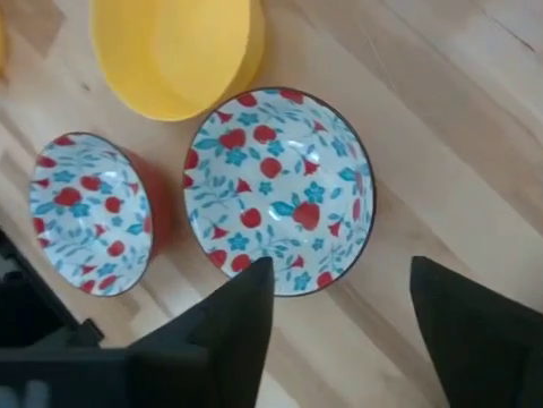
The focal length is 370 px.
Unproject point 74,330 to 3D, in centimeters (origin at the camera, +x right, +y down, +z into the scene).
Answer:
(-20.3, 13.0, 39.6)

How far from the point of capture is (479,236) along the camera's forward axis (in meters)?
0.220

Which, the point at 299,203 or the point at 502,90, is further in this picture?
the point at 299,203

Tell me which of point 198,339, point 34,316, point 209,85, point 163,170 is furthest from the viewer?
point 34,316

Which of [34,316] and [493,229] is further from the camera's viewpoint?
[34,316]

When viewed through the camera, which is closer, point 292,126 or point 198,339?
point 198,339

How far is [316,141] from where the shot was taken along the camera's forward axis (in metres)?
0.234

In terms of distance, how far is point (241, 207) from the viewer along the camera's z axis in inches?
10.13

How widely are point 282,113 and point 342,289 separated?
0.436 ft

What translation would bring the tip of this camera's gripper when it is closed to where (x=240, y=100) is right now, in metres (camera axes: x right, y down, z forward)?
(-0.038, -0.078, 0.102)

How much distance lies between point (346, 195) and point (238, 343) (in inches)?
6.86

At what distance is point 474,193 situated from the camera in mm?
217

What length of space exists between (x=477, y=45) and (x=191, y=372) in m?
0.231

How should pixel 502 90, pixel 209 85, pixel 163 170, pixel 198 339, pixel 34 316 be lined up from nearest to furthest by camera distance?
pixel 198 339, pixel 502 90, pixel 209 85, pixel 163 170, pixel 34 316

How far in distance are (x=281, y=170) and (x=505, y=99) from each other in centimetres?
14.5

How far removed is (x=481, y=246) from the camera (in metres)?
0.221

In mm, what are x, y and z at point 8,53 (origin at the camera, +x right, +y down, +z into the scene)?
(-243, -139, 365)

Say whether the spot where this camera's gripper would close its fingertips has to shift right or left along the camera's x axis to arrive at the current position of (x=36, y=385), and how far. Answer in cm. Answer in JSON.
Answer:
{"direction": "left", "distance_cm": 4.5}

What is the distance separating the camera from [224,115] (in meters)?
0.217

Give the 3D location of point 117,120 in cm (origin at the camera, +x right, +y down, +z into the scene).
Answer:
(-13.0, -7.1, 32.6)

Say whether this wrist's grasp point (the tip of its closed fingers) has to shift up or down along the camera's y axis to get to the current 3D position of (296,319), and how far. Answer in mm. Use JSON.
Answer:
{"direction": "down", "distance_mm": 71}

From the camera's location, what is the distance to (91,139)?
26.9cm

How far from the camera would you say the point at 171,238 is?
0.322 meters

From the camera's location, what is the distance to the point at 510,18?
0.635ft

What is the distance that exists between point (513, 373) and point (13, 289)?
473 mm

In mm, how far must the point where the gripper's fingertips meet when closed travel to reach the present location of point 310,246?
139

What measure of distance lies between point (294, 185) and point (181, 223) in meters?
0.114
